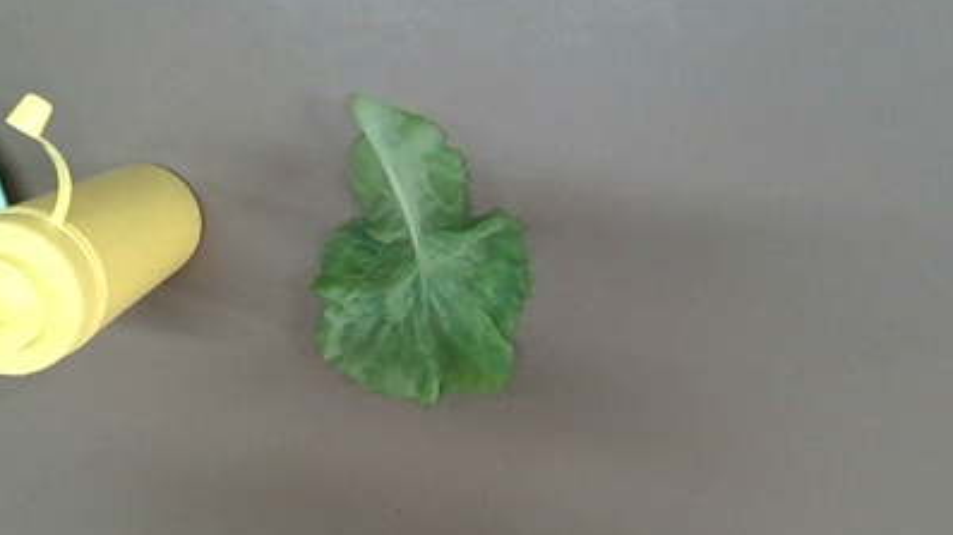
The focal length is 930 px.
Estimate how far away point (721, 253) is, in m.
0.500
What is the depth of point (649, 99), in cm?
48.2
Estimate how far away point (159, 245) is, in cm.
44.4
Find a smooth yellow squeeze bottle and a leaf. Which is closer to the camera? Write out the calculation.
Smooth yellow squeeze bottle: at (39, 277), depth ~ 35.0 cm
Leaf: at (423, 284), depth ~ 49.5 cm
Comparison: 35.0 < 49.5
Closer: smooth yellow squeeze bottle
